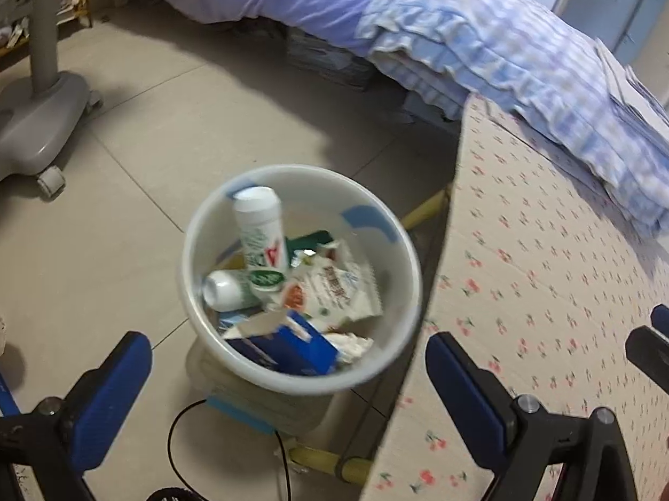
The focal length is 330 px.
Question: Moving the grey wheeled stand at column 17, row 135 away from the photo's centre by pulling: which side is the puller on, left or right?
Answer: Left.

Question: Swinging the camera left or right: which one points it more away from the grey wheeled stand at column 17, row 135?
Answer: Right.

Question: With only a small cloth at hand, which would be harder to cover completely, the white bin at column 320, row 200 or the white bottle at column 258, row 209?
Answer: The white bin.

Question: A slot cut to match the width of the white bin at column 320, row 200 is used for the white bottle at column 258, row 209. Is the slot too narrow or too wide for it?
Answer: Too wide.

